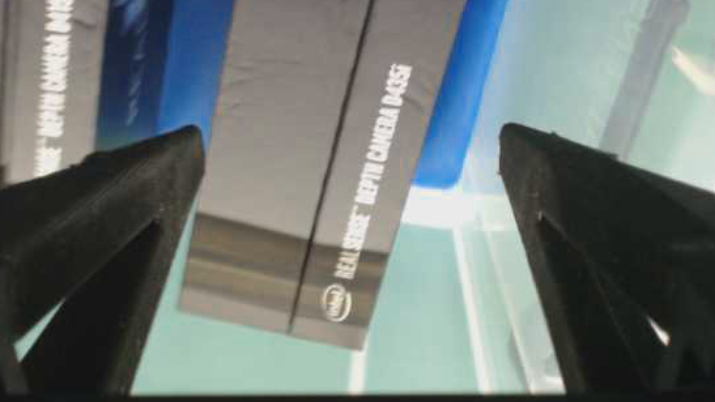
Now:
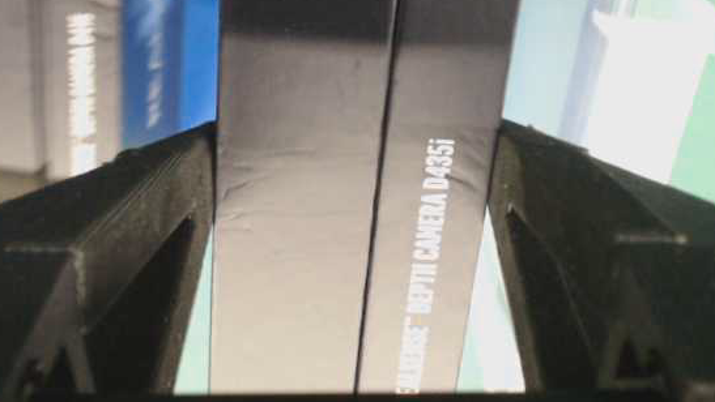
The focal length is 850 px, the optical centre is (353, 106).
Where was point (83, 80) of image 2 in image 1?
[57, 72]
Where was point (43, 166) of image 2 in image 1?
[1, 167]
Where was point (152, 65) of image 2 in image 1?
[136, 56]
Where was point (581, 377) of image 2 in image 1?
on the gripper
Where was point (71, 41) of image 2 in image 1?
[48, 26]
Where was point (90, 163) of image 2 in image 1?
[55, 165]
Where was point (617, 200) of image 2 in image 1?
on the gripper
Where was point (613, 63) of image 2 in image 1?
[695, 111]
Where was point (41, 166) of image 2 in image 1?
out of view
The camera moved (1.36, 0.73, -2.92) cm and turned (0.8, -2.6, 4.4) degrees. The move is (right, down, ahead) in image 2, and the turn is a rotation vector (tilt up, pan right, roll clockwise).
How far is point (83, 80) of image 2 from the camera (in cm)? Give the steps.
In image 1: (57, 72)
Lens distortion: small
Without the rotation = (57, 72) rotated by (-0.8, 2.6, -4.4) degrees = (98, 105)
Shift in y = 105 − 80 = 25 px
Pixels from centre = 105 − 106 = -1 px
Depth = (focal length × move down − pixels from centre × move ahead) / shift = (850 × 0.73 − (-1) × (-2.92)) / 25 = (620.5 − 2.92) / 25 = 617.58 / 25 = 24.7 cm
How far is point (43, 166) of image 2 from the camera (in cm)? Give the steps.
In image 1: (1, 167)
Lens distortion: small
Without the rotation = (1, 167) rotated by (-0.8, 2.6, -4.4) degrees = (51, 203)
Shift in y = 203 − 166 = 37 px
Pixels from centre = 203 − 106 = 97 px
Depth = (focal length × move down − pixels from centre × move ahead) / shift = (850 × 0.73 − 97 × (-2.92)) / 37 = (620.5 − (-283.24)) / 37 = 903.74 / 37 = 24.4 cm
